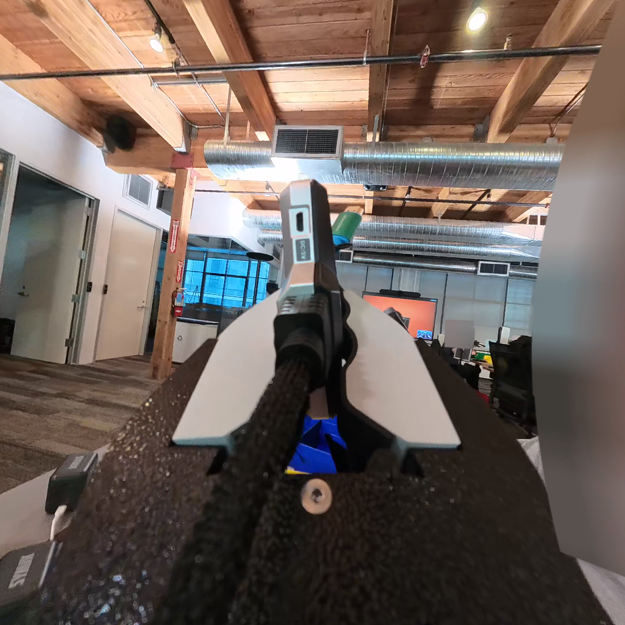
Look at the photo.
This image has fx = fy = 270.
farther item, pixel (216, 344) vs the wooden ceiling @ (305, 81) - the wooden ceiling @ (305, 81)
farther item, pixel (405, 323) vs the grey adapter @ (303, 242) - pixel (405, 323)
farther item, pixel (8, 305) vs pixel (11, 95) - pixel (8, 305)
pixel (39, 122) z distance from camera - 3.07 metres
